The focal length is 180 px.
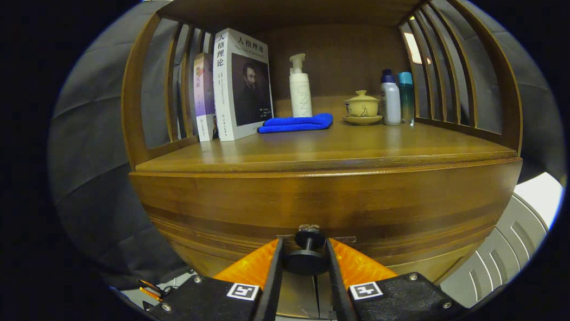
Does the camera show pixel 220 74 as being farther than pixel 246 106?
No

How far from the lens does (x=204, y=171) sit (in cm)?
16.0

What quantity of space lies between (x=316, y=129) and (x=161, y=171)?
26.4cm

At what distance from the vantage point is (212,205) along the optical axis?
0.533 ft

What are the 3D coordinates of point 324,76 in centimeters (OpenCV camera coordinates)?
(10.2, -26.4, 42.5)

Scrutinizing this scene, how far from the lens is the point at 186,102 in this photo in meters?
0.33

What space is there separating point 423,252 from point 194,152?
0.34 m

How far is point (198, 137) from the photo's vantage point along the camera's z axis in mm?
369

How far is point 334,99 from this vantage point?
440mm

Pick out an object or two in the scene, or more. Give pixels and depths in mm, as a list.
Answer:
- teal bottle (406,96): 303 mm
- white pump bottle (299,88): 354 mm
- thin book (203,96): 335 mm
- folded blue cloth (297,123): 332 mm
- countertop (331,151): 158 mm
- small yellow lidded cup (362,106): 313 mm

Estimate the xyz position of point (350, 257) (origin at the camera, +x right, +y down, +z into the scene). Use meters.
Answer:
(0.042, 0.073, 0.094)

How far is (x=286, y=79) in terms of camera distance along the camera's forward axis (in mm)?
449

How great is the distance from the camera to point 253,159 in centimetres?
15.6

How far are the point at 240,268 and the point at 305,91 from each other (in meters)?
0.37

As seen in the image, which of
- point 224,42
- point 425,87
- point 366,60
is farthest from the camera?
point 366,60

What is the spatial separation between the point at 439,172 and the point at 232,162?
0.18 meters

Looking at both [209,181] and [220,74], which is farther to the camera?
[220,74]

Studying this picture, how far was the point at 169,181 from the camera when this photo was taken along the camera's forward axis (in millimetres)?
177
